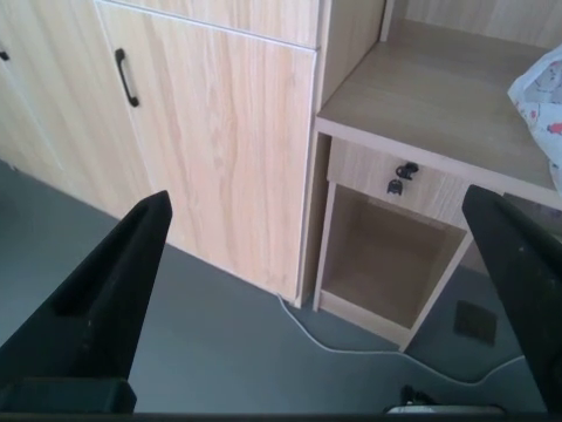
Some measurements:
- What is the true 3D distance from the surface at [63, 174] to the surface at [486, 167]? Measure in millimetres.
= 1198
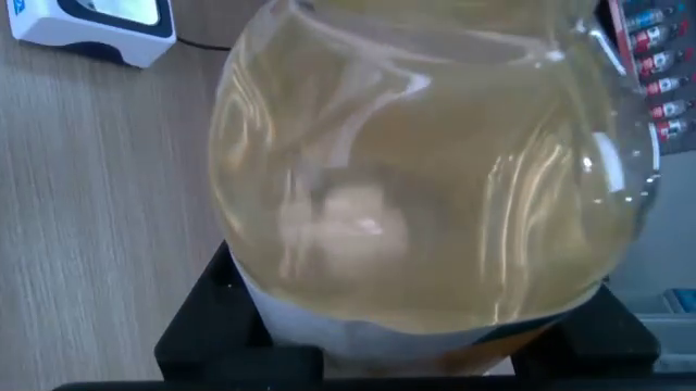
- What is the true 3D distance from the surface at [178, 248] to the surface at [135, 218]? Measure in millimetres.
= 54
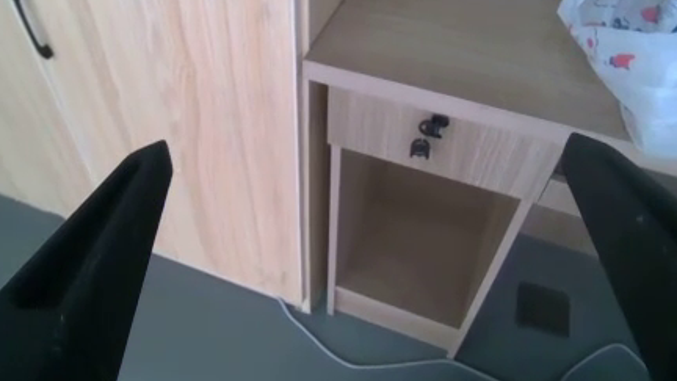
- What is the true 3D distance from the surface at [350, 41] to the surface at [312, 115]? Measure in millimetres.
= 111
